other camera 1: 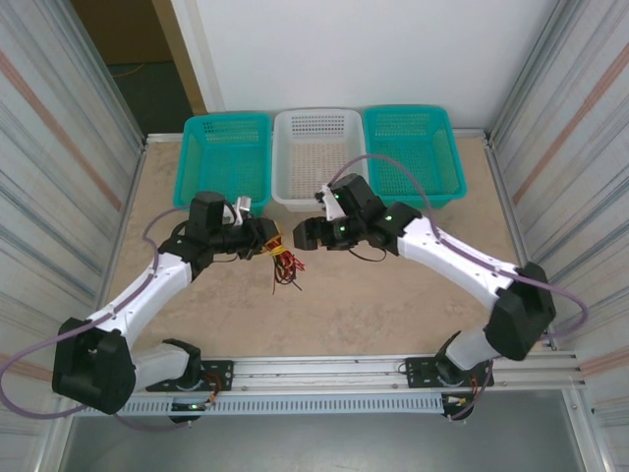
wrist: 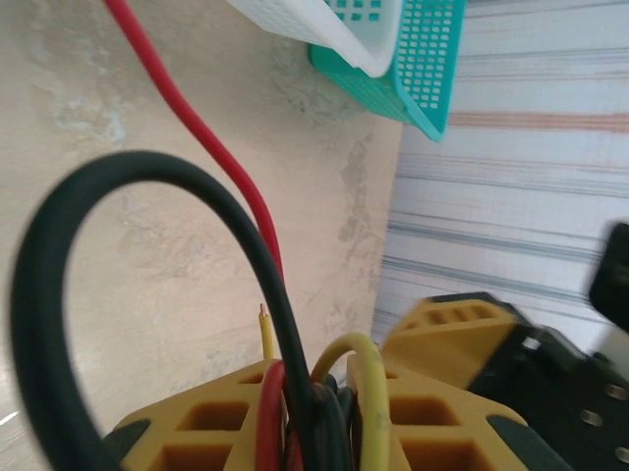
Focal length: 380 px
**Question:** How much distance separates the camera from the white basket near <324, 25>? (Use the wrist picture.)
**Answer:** 21.3 centimetres

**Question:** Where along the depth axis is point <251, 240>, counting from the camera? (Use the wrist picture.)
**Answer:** 6.9 centimetres

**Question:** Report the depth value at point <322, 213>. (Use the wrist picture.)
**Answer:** 48.2 centimetres

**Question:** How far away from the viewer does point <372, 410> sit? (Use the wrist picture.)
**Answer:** 6.1 centimetres

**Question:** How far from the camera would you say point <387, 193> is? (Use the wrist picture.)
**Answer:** 70.3 centimetres

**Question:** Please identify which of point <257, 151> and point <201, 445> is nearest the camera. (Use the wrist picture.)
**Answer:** point <201, 445>

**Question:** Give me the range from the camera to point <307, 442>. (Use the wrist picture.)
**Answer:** 6.9 centimetres

